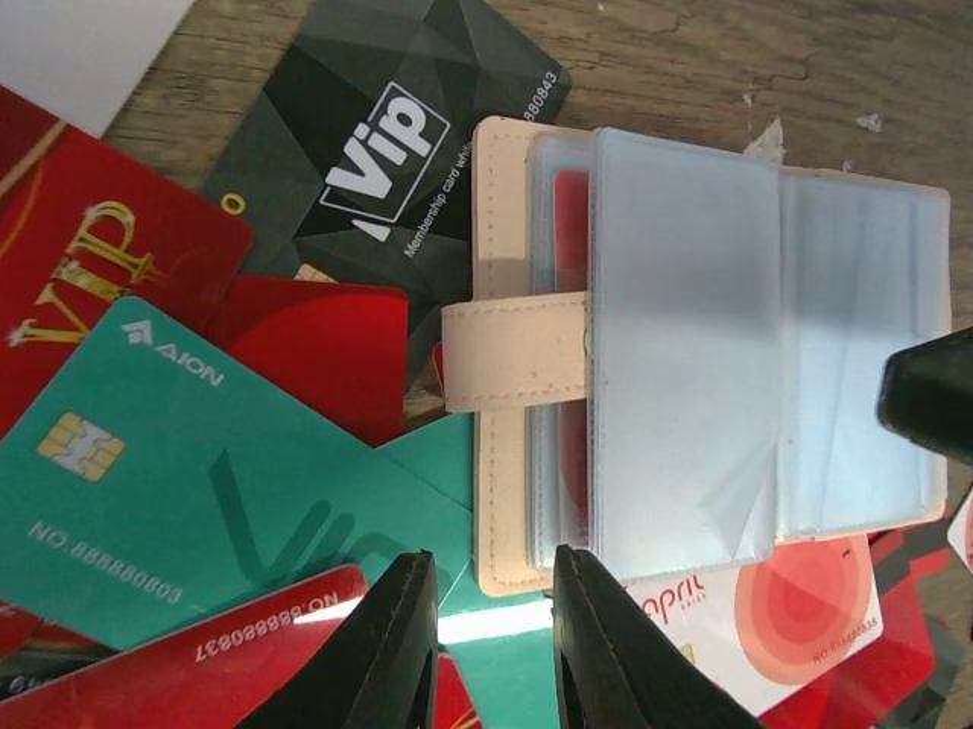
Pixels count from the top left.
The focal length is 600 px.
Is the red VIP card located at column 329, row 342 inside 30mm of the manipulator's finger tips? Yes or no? no
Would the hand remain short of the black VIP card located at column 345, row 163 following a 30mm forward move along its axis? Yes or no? yes
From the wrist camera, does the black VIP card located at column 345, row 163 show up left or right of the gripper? left
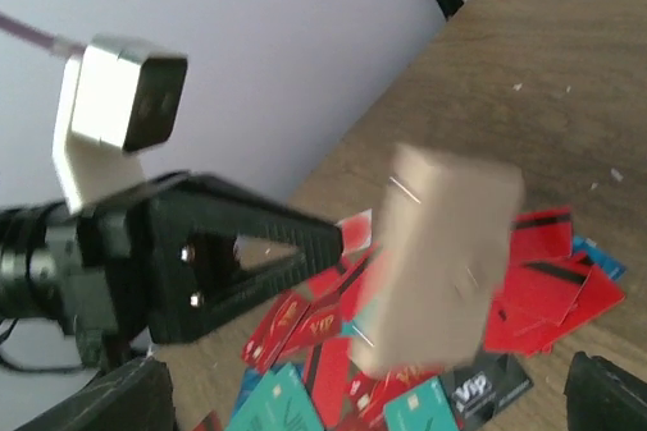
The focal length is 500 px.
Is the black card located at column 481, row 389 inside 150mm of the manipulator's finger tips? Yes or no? no
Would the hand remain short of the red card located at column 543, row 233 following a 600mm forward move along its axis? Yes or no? no
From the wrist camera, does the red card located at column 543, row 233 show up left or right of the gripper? right
